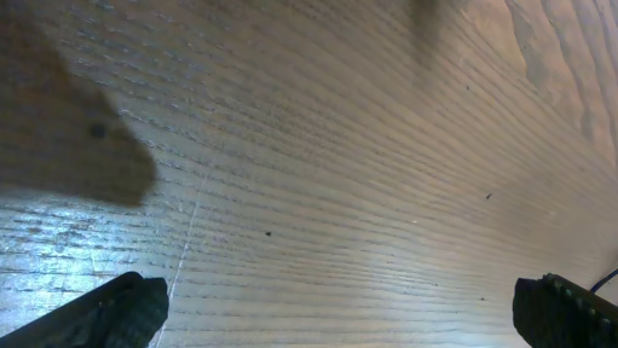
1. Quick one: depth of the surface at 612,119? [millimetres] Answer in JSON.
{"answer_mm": 243}
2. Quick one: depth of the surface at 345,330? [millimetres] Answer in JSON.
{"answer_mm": 198}
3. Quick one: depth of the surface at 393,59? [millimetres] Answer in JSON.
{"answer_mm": 132}
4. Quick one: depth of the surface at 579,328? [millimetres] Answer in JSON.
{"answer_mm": 69}
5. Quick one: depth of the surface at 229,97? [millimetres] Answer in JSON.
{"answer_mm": 111}
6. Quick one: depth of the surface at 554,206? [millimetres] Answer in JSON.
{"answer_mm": 260}
